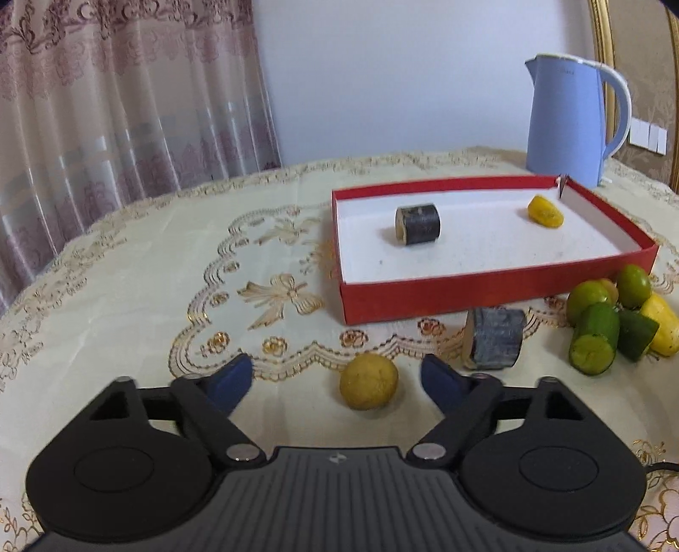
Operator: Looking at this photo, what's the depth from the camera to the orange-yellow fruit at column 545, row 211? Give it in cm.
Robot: 29.0
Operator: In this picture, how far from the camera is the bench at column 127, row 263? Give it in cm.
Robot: 34.9
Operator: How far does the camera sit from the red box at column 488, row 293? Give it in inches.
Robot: 8.0
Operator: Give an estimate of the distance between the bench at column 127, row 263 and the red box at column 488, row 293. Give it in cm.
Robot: 40.6
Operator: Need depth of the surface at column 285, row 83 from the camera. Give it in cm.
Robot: 111.0
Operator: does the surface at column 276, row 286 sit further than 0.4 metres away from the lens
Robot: No.
